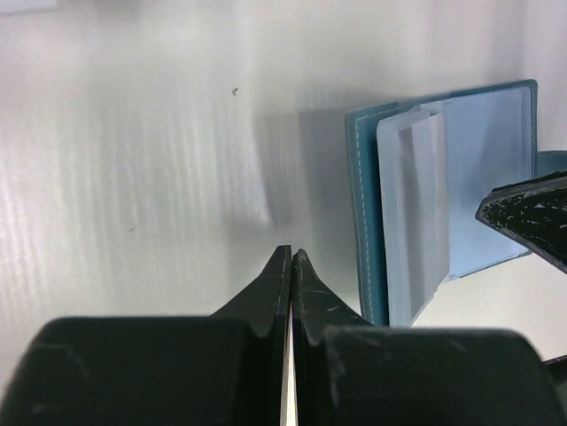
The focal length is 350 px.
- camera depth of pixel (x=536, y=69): 19.3 cm.
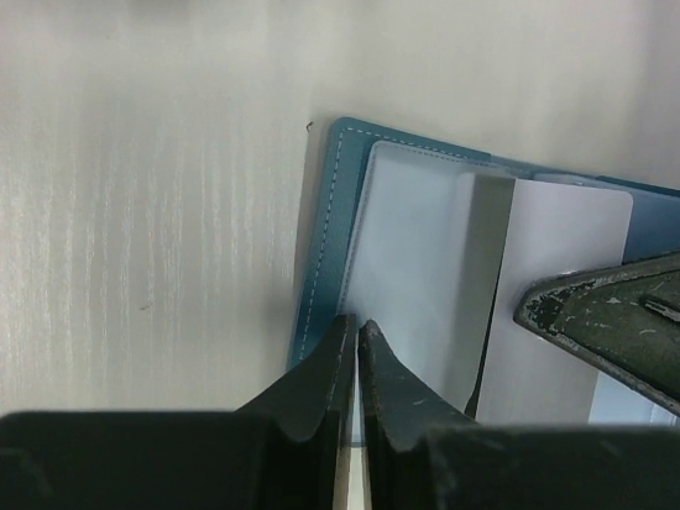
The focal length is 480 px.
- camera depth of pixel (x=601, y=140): 17.7 cm.
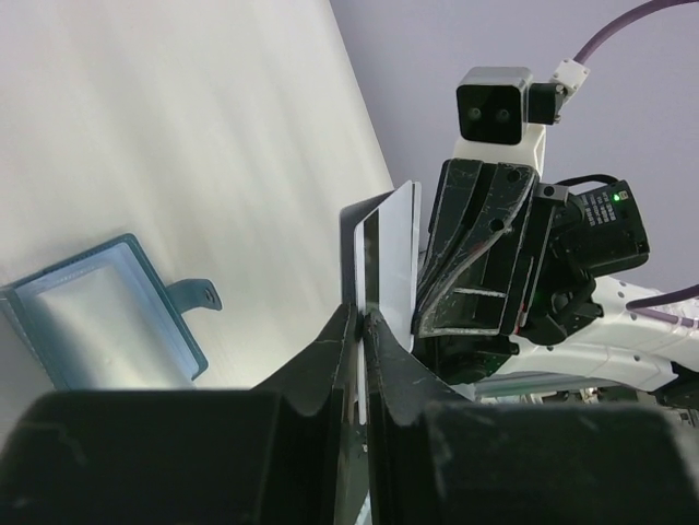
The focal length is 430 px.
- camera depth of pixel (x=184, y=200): 31.6 cm.
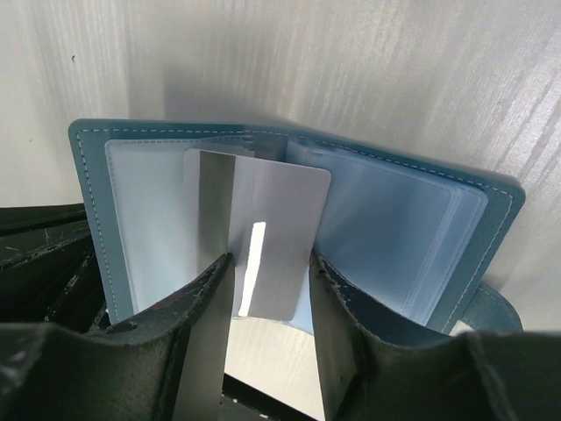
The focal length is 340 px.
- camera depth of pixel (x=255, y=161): 12.6 cm.
